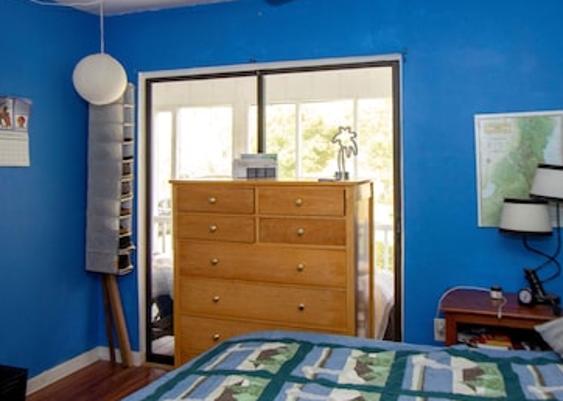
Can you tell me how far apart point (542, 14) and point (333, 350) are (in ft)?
6.96

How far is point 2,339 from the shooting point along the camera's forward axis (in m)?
3.07

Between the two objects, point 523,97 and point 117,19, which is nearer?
point 523,97

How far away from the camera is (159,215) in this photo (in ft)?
12.3

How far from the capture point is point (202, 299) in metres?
3.08

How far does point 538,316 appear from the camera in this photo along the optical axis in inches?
94.6

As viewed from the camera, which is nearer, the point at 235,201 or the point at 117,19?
the point at 235,201

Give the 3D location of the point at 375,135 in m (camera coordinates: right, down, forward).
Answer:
(0.59, -0.41, 3.14)

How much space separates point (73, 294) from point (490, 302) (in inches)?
106

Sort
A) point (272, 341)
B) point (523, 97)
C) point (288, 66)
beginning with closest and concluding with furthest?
point (272, 341), point (523, 97), point (288, 66)

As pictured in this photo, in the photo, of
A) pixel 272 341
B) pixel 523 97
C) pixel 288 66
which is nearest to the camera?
pixel 272 341

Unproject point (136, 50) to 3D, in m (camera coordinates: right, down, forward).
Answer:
(-1.04, -1.08, 3.60)

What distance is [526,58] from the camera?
2.73 metres

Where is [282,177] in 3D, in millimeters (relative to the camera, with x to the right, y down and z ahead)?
(8, -156, 3379)

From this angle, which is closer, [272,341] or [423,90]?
[272,341]

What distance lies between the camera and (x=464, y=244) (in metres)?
2.89

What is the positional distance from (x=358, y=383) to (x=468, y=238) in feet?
4.70

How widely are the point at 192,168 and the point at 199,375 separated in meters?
1.99

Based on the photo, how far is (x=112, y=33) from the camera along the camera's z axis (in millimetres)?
3650

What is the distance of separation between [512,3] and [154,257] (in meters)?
2.86

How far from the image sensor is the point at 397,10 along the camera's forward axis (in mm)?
2948

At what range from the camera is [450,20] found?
2.85m

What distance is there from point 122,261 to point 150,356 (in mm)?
741
